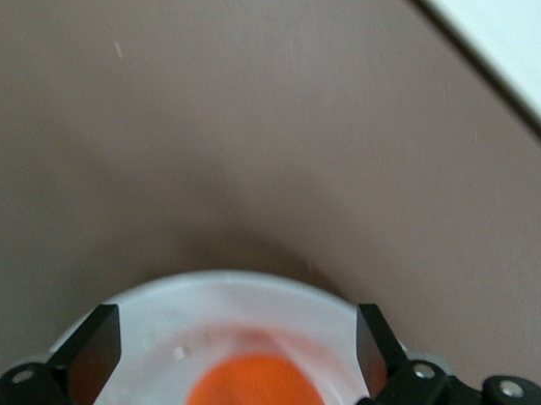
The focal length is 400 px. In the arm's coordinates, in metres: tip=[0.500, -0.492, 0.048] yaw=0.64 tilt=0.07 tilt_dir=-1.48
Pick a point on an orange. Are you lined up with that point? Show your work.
Orange: at (251, 382)
Spot straight below the gripper: (249, 257)
Offset right in the picture ≈ -0.001 m
Offset up in the picture ≈ -0.069 m
Picture right, in the arm's axes = (cos(yaw), sin(yaw)) = (cos(0.64), sin(0.64)) = (0.802, 0.597)
Picture up, in the arm's axes = (-sin(yaw), cos(yaw)) = (-0.597, 0.802)
Move = offset right * picture right + offset up * picture up = -0.001 * (0.802, 0.597) + (-0.069) * (-0.597, 0.802) = (0.040, -0.056) m
Target = tip + move = (0.500, -0.492) + (0.040, -0.056) = (0.540, -0.548) m
Length of the move = sqrt(0.040^2 + (-0.056)^2) = 0.069 m
Lined up (within 0.02 m)? 0.069 >= 0.02, so no
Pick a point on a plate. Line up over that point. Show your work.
Plate: at (229, 307)
Spot straight below the gripper: (249, 257)
Offset right in the picture ≈ -0.011 m
Offset up in the picture ≈ -0.021 m
Picture right, in the arm's axes = (cos(yaw), sin(yaw)) = (cos(0.64), sin(0.64)) = (0.802, 0.597)
Picture up, in the arm's axes = (-sin(yaw), cos(yaw)) = (-0.597, 0.802)
Move = offset right * picture right + offset up * picture up = -0.011 * (0.802, 0.597) + (-0.021) * (-0.597, 0.802) = (0.004, -0.023) m
Target = tip + move = (0.500, -0.492) + (0.004, -0.023) = (0.504, -0.515) m
Length of the move = sqrt(0.004^2 + (-0.023)^2) = 0.023 m
Lined up before the move (within 0.02 m)? 0.023 >= 0.02, so no
